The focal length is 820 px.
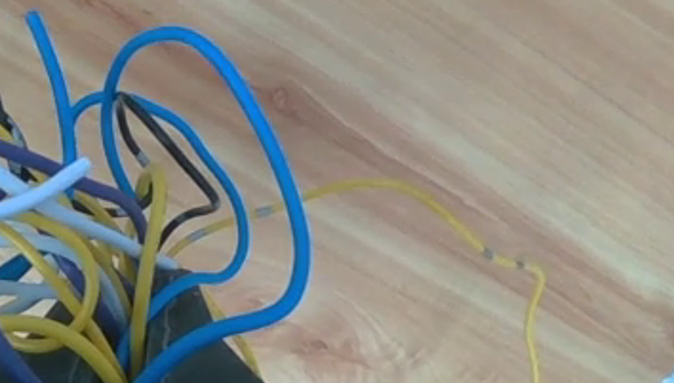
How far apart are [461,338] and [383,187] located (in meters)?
0.05

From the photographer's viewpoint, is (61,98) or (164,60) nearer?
(61,98)

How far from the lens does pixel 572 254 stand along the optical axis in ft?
0.81

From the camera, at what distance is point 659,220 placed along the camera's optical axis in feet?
0.83

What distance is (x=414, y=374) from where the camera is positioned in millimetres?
245

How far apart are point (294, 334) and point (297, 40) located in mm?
81

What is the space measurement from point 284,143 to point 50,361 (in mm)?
127

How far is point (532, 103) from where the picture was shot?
232 mm

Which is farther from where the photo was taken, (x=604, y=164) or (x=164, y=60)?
(x=604, y=164)

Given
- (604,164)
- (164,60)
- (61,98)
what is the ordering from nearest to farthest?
(61,98) → (164,60) → (604,164)

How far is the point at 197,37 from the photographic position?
201mm

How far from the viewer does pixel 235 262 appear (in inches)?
8.23

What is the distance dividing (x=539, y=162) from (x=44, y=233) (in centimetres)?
16.5

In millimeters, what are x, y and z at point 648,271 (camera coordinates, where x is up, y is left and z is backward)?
(-23, -86, -257)

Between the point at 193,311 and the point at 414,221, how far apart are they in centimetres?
12.3

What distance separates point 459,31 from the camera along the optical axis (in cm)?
22.1

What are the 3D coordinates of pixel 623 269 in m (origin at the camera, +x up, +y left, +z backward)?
(-0.022, -0.079, -0.254)

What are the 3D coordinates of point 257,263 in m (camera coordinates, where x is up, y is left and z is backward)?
(-0.020, 0.022, -0.222)

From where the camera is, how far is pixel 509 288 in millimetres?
246

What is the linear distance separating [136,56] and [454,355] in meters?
0.12

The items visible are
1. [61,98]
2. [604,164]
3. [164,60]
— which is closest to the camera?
[61,98]

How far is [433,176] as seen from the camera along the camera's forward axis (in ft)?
0.75
